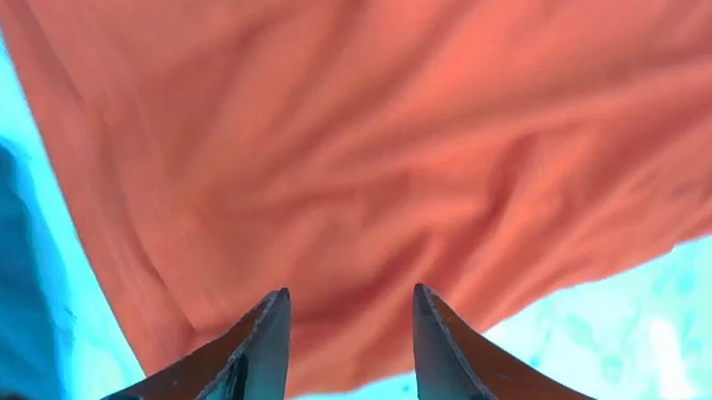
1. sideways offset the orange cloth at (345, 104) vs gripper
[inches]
Left: 0.1 inches
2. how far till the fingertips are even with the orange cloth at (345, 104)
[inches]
4.1 inches
